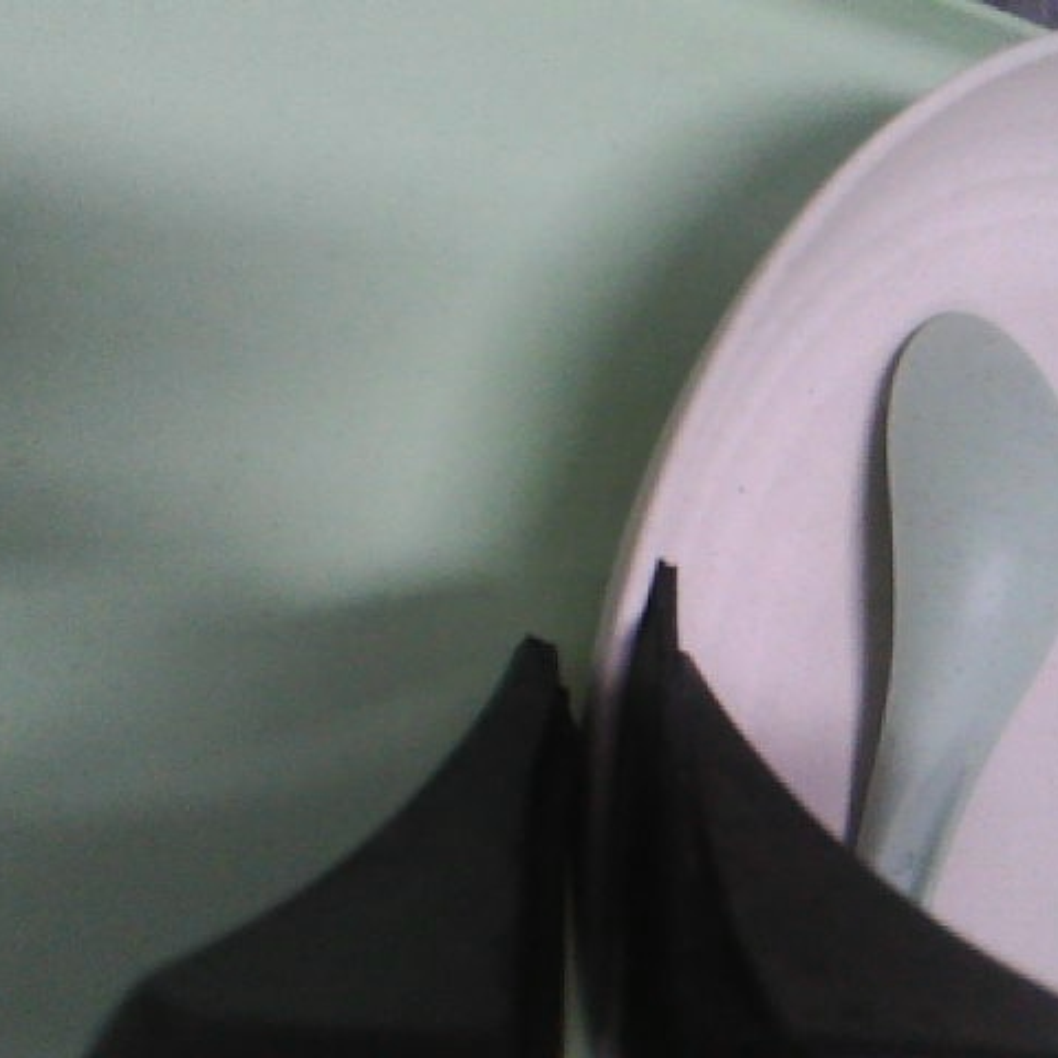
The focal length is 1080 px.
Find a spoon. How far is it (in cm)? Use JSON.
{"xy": [981, 463], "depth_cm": 17.6}
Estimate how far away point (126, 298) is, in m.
0.129
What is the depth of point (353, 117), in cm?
15.0
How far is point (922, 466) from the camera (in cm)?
17.3
